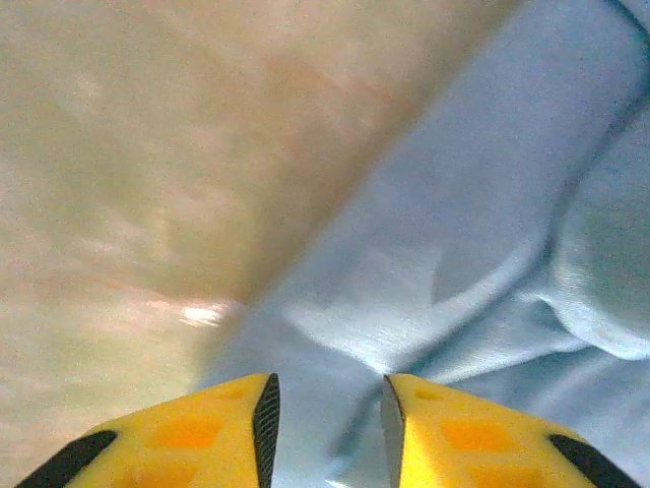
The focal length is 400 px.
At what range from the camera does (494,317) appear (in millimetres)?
132

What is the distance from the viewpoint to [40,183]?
3.85 inches

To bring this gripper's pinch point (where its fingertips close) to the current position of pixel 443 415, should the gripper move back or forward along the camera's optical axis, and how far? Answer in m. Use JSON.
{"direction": "back", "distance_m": 0.025}

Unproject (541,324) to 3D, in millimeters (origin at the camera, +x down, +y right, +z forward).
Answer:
(28, 74, 135)

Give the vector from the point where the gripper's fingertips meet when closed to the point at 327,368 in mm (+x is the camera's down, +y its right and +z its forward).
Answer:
(11, 0, 34)

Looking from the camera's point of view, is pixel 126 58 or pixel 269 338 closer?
pixel 126 58

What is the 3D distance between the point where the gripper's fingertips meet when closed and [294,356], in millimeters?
33

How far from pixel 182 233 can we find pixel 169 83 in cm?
3.8

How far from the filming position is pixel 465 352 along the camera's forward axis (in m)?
0.135

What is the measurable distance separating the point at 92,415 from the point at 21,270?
0.050 metres

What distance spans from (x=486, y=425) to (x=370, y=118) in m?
0.076

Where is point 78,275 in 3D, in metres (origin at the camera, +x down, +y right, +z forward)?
(0.008, -0.066, 0.107)

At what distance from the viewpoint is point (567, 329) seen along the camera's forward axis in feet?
0.447

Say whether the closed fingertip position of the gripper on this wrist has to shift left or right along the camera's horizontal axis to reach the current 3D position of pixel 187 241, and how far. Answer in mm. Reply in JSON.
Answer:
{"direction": "left", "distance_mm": 39}

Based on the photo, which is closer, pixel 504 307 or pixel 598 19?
pixel 598 19

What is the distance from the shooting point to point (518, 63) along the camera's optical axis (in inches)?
4.17

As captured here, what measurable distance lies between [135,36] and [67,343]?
0.277ft

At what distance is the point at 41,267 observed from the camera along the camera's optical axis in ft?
0.343

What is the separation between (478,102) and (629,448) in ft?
0.536

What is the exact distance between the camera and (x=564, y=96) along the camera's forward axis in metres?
0.111

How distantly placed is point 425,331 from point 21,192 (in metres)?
0.120

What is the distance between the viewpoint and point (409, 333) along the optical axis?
130mm

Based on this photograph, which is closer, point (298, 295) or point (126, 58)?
point (126, 58)

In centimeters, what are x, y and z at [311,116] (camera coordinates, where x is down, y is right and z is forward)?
(-3.3, -0.4, 10.3)

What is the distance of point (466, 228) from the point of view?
0.120m
